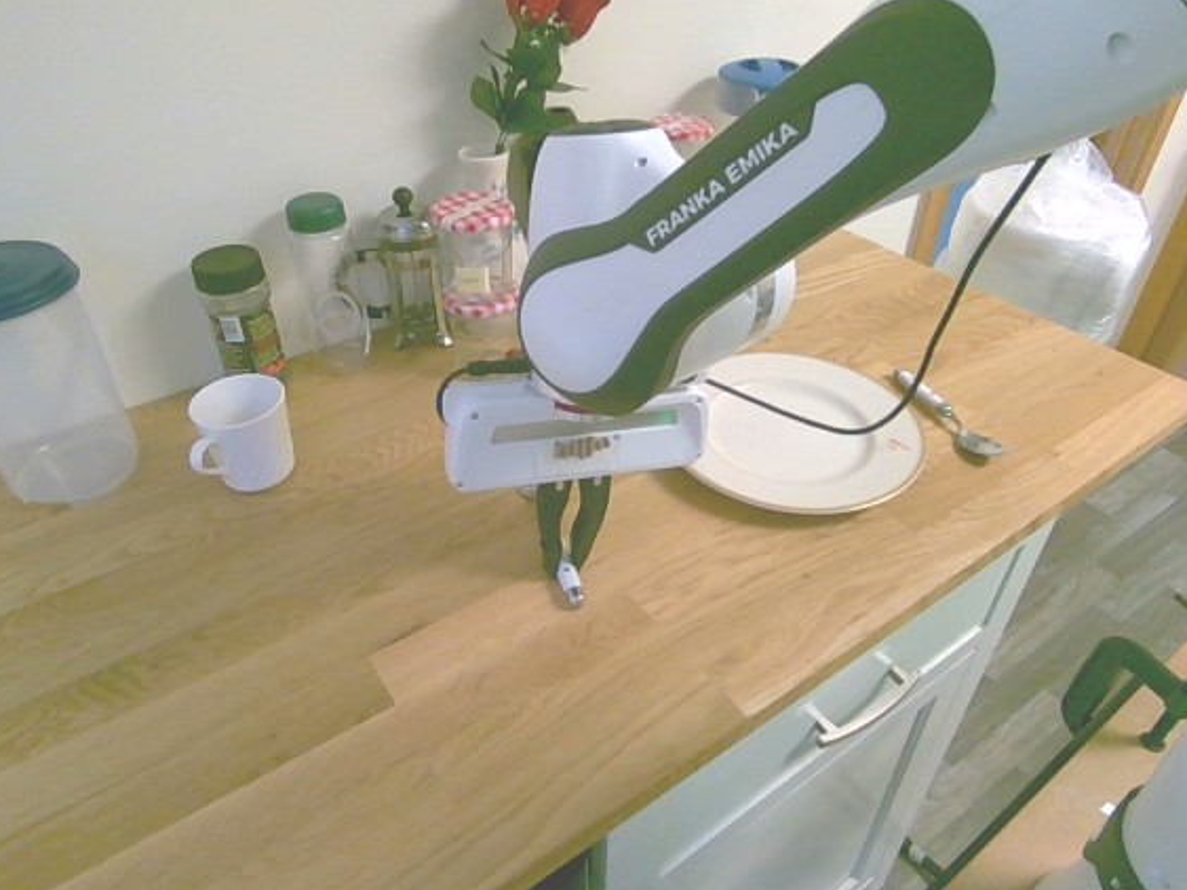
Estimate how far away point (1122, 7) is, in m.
0.281
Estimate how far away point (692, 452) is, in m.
0.634
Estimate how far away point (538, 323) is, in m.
0.418
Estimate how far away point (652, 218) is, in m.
0.371
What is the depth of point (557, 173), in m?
0.495
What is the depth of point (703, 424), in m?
0.619
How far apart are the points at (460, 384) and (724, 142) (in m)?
0.277
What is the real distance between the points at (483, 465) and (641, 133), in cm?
24.7
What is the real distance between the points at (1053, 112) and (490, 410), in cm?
36.5
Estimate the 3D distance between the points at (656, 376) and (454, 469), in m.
0.224
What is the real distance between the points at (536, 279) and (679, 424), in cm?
23.6
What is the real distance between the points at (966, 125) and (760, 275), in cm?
9.5
